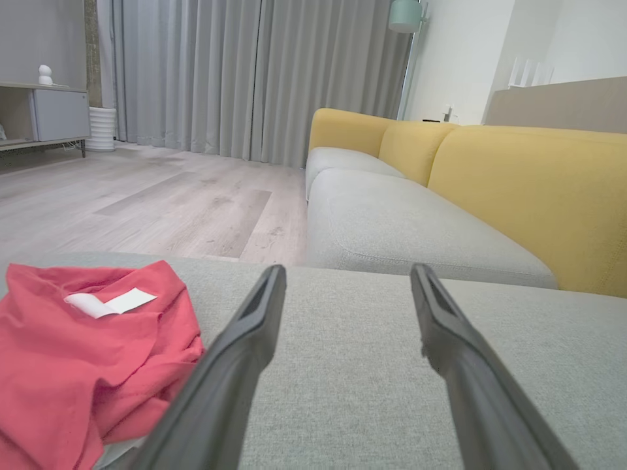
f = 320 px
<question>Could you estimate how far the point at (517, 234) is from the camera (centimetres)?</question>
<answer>About 89.8 cm</answer>
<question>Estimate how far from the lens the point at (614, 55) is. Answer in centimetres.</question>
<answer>About 122.0 cm</answer>
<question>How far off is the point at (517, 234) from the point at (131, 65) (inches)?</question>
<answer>About 148.8 in</answer>
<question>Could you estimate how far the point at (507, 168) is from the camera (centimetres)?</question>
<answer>About 100.8 cm</answer>
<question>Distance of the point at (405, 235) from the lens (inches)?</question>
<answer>About 28.1 in</answer>
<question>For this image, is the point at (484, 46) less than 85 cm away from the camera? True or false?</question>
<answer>False</answer>
